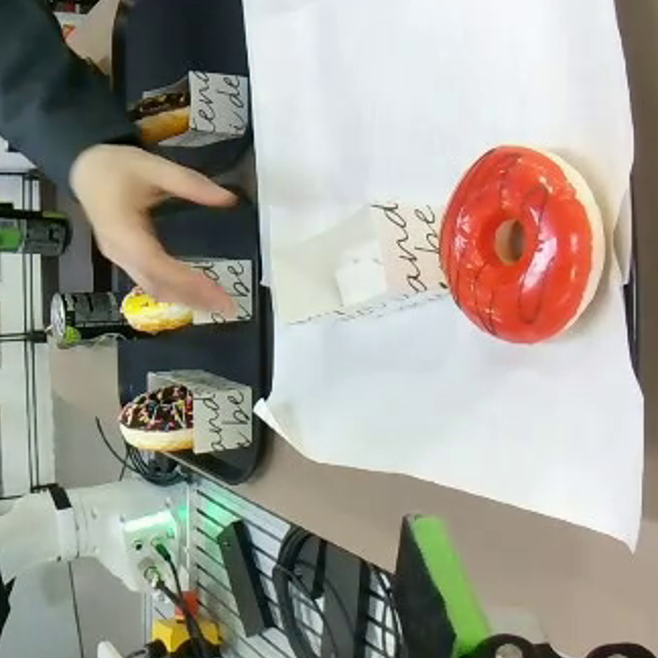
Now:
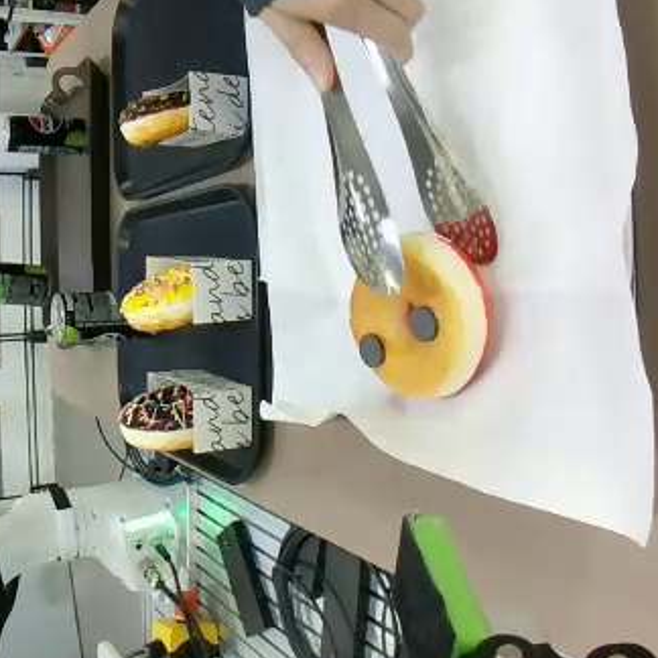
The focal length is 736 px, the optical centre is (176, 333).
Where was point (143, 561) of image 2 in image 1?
[143, 561]
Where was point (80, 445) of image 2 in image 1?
[80, 445]
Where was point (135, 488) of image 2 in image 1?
[135, 488]
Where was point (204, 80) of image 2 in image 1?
[203, 80]
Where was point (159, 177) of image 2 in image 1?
hidden
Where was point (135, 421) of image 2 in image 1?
[135, 421]
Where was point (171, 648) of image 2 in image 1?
[171, 648]
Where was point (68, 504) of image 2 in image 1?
[67, 504]
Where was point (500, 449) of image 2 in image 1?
[500, 451]
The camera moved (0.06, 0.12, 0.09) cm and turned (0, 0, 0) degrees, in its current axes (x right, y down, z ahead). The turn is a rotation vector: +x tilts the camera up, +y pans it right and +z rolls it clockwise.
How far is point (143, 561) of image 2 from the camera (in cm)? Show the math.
Same point in image 1: (143, 561)
Lens distortion: too large to triangulate
Depth ~ 110.4 cm
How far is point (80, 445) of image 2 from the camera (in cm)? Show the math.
Same point in image 1: (80, 445)
Lens distortion: small
Corrected for the turn = (80, 445) rotated by (0, 0, 0) degrees = (80, 445)
Disparity in x = 80 - 80 = 0 px, too small to triangulate
Depth ~ 403.9 cm
